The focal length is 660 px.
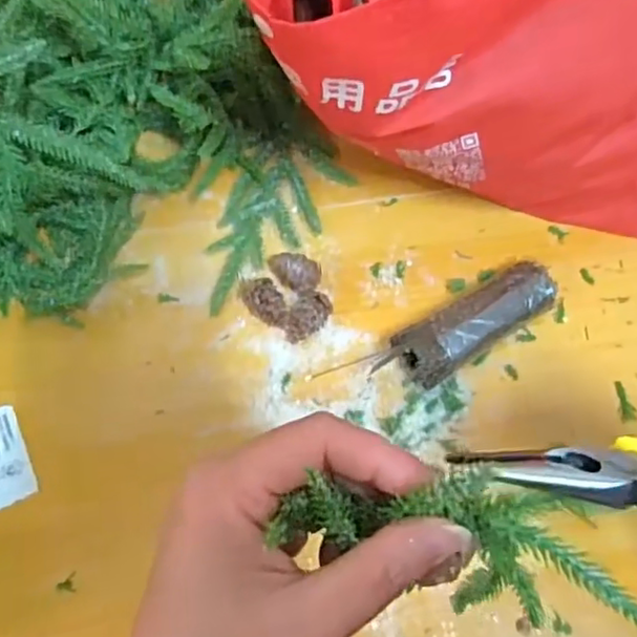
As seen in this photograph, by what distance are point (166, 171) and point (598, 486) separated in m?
0.35

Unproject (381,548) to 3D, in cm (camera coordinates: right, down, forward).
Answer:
(1.8, 6.6, 19.5)

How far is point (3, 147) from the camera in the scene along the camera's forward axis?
37.0 cm

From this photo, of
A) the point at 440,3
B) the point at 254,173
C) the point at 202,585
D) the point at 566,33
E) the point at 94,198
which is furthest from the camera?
the point at 254,173

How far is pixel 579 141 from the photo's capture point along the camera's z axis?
1.287 ft

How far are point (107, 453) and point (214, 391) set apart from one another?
7.2cm

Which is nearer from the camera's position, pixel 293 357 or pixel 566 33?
pixel 566 33

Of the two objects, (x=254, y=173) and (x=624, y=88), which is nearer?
(x=624, y=88)

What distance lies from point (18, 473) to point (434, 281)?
28.4cm

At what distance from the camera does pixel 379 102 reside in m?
0.32

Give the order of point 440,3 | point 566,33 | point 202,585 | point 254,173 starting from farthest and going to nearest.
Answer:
point 254,173 > point 566,33 > point 440,3 > point 202,585

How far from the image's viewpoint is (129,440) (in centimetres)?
40.6

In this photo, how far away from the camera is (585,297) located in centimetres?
43.9

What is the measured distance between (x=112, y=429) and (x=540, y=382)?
267 mm

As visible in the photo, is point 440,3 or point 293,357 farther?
point 293,357

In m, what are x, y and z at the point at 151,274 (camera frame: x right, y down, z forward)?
(-0.113, -0.031, 0.449)

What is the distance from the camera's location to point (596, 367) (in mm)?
421

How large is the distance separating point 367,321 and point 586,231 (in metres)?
0.17

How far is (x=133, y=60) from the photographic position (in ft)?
1.43

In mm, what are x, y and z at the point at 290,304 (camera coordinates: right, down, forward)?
(-18, -10, 431)

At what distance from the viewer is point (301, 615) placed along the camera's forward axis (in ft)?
0.63

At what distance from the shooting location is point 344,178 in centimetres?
47.6

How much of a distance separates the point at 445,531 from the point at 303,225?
0.29 m
